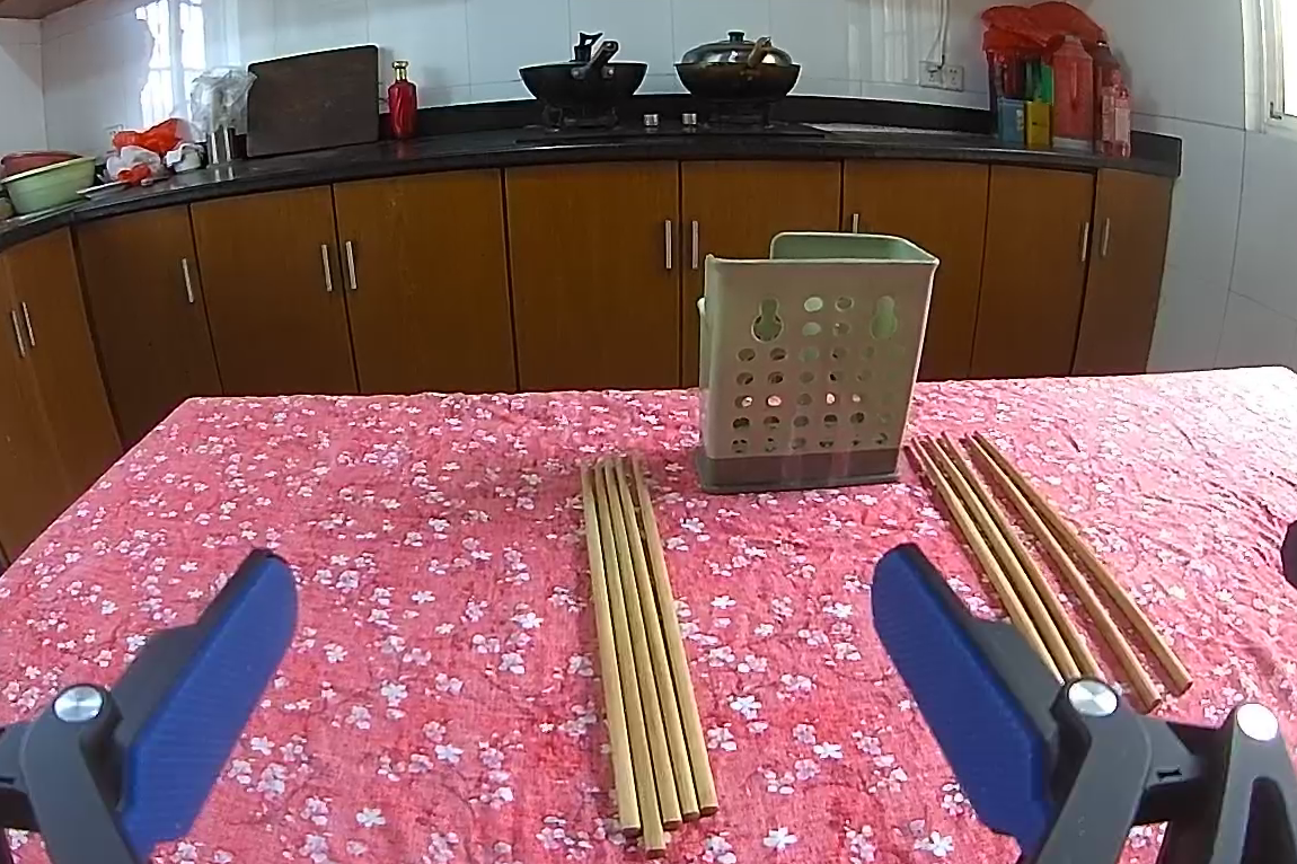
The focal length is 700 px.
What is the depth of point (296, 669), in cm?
27.0
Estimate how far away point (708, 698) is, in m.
0.26
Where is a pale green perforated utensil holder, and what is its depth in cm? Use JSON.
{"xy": [814, 362], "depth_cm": 37.2}
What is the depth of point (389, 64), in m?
1.83
